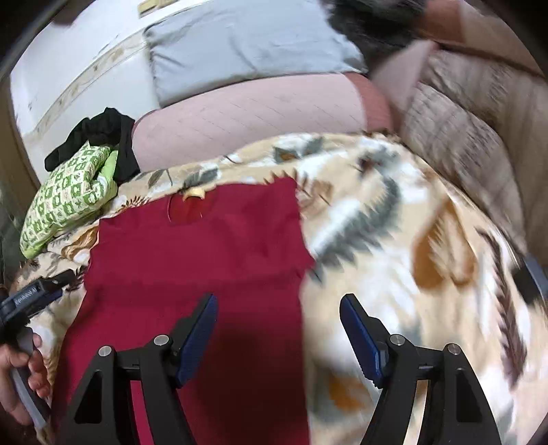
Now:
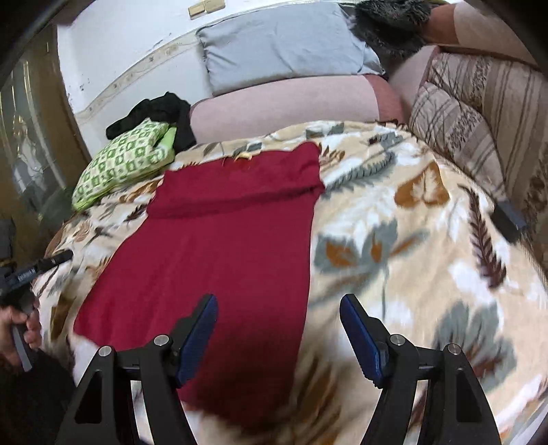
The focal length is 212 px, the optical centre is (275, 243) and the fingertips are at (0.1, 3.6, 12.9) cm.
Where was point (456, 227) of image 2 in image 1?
[486, 313]
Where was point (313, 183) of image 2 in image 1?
[298, 266]
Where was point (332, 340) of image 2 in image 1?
out of view
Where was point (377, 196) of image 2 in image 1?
[389, 270]
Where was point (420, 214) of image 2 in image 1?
[449, 304]
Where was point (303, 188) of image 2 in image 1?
[284, 274]
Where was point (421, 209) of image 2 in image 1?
[450, 295]
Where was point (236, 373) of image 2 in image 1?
out of view
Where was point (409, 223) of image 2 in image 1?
[437, 323]
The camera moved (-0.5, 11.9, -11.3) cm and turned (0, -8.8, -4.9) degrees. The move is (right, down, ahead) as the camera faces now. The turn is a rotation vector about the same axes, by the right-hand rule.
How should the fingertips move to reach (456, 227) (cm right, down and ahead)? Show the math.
Match in image 1: (486, 313)
Lens distortion: too large to triangulate
Estimated depth ≈ 21.0 cm
Right of the camera ≈ 24.6 cm
Down from the camera ≈ -2.1 cm
From the fingertips = (right, down, depth) - fingertips = (24.6, -2.1, 21.0) - (0.1, 3.6, 12.9) = (24.5, -5.7, 8.1) cm
Is that point where the fingertips would close? no
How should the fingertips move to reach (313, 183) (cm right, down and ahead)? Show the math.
Match in image 1: (298, 266)
Lens distortion: small
Corrected for the turn = (298, 266) rotated by (0, 8.8, 4.9) degrees = (330, 270)
Shift in y = 270 - 183 = 87 px
Pixels from centre = 270 - 243 = 27 px
Depth = (focal length * move down - pixels from centre * move ahead) / shift = (212 * 11.9 - 27 * (-11.3)) / 87 = (2522.8 - (-305.1)) / 87 = 2827.9 / 87 = 32.5 cm
Right of the camera ≈ 6.0 cm
Down from the camera ≈ -9.5 cm
From the fingertips = (right, down, depth) - fingertips = (6.0, -9.5, 32.5) - (0.1, 3.6, 12.9) = (5.9, -13.1, 19.6) cm
Is that point where the fingertips would close? no
